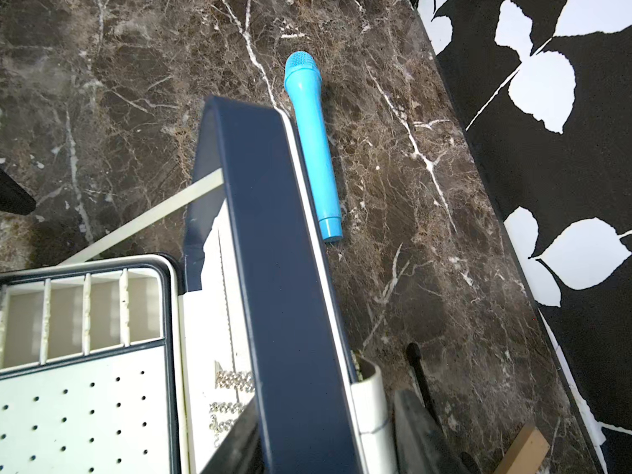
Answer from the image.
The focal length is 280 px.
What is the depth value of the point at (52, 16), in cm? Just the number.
36.3
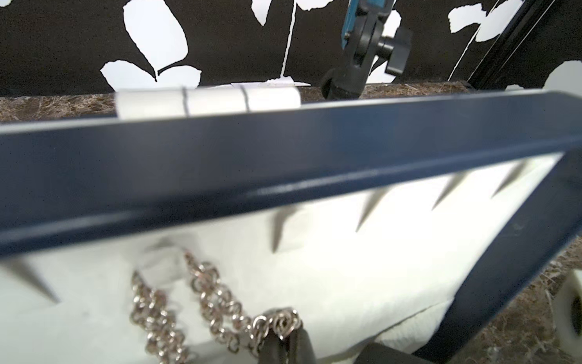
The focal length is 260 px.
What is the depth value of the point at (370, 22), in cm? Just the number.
14.6
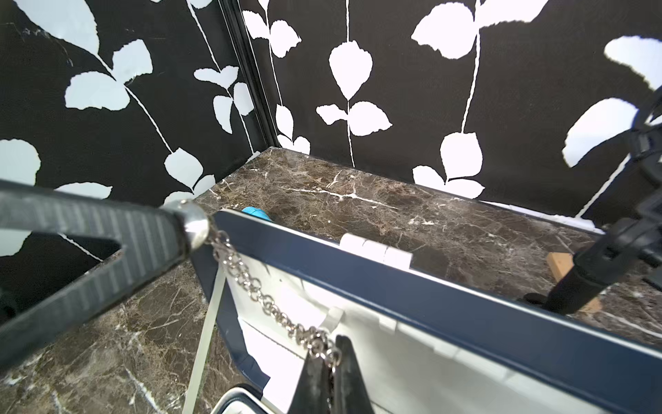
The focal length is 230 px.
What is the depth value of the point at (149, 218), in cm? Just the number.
6.9
